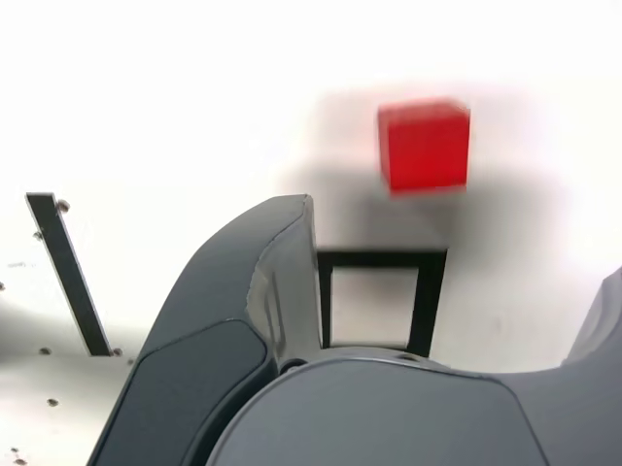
What distance is the spot at <379, 276> from the camera at? I need it in inches. Leave out the unit. 10.7
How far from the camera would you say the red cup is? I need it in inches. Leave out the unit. Not visible.
Find the red cube. Give the pixel, then the depth in inches. <425, 146>, 7.5 inches
